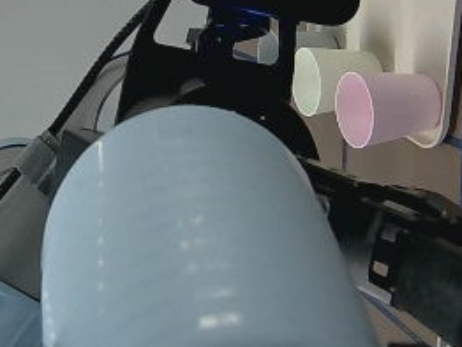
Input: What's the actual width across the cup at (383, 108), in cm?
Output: 6.6 cm
